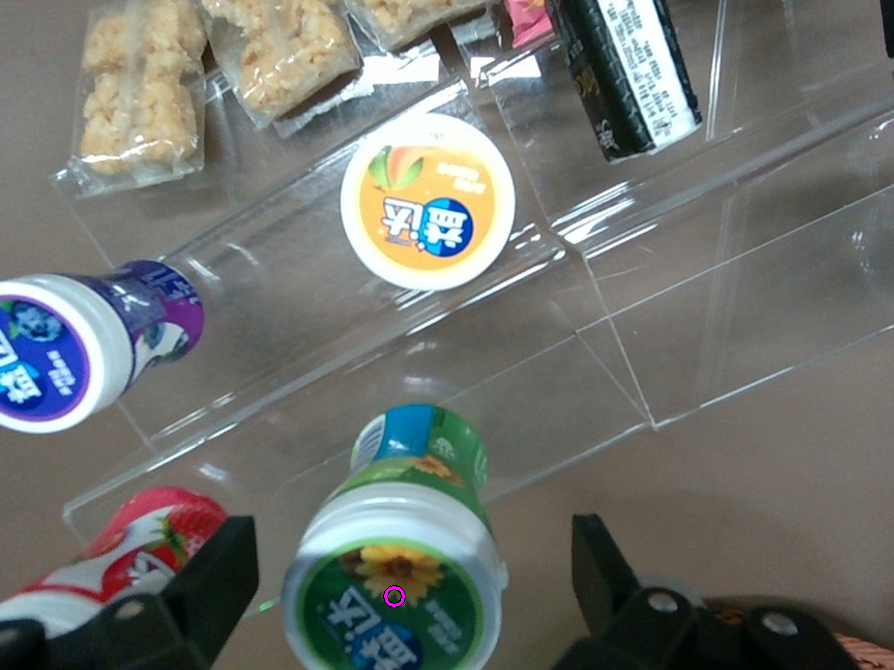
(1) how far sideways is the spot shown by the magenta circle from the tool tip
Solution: left by 0.4 cm
